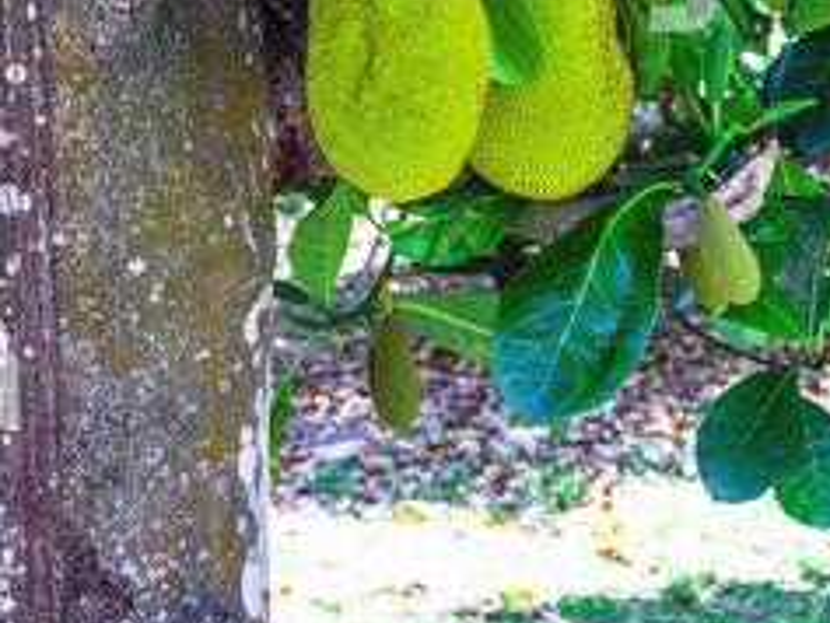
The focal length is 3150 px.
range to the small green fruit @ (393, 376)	3.030 m.
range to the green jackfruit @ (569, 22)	2.607 m.
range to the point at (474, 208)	2.890 m.
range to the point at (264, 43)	2.541 m.
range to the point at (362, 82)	2.442 m.
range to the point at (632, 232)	2.673 m.
